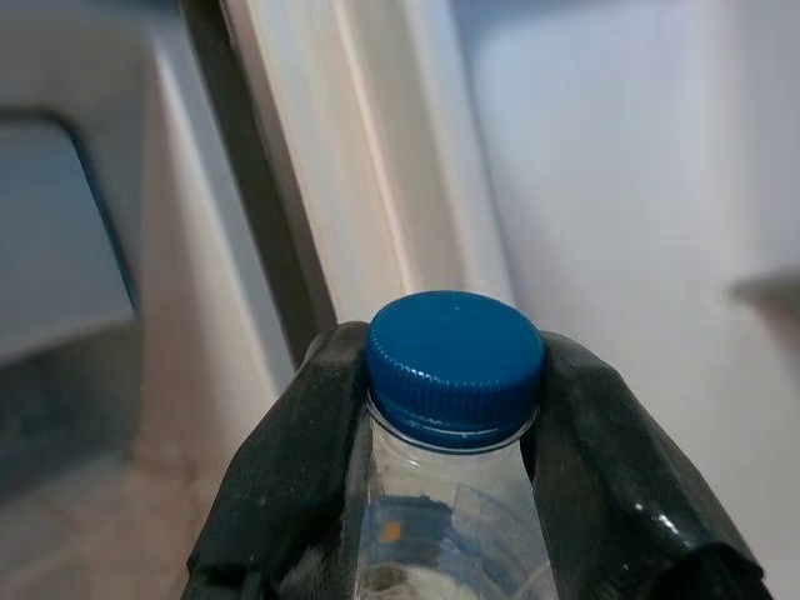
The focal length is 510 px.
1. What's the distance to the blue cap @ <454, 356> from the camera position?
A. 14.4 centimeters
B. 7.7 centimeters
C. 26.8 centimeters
B.
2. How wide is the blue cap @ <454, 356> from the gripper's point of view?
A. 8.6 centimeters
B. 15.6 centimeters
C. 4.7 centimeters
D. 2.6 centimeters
D.
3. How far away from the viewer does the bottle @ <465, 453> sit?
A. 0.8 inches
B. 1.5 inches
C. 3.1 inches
C.
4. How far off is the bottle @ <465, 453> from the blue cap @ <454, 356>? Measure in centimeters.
1.5 centimeters
